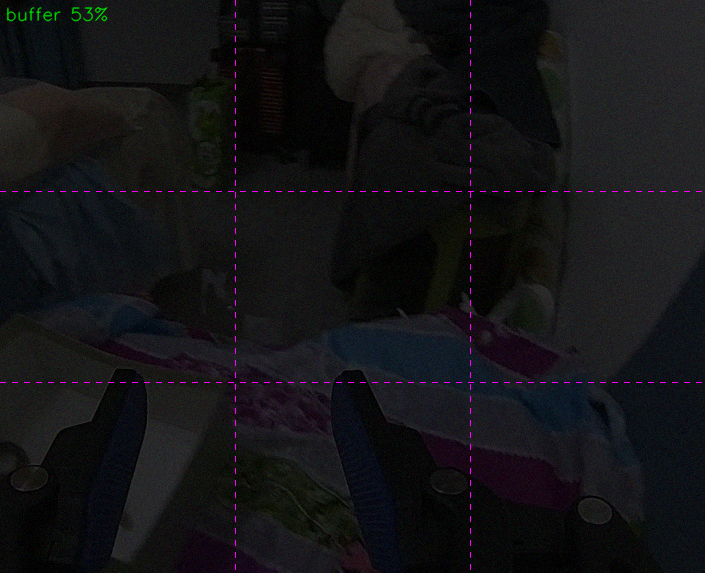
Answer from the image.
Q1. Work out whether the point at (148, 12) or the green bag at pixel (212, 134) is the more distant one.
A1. The point at (148, 12) is deeper.

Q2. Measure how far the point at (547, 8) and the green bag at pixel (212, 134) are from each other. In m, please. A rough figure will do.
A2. approx 1.1 m

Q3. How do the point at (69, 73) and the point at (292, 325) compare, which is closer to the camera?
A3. The point at (292, 325).

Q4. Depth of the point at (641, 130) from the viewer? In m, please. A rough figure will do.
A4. The camera is 0.7 m from the point at (641, 130).

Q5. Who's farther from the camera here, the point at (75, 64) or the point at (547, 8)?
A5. It's the point at (75, 64).

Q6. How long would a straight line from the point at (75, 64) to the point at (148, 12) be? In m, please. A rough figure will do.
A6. Looks like 0.5 m.

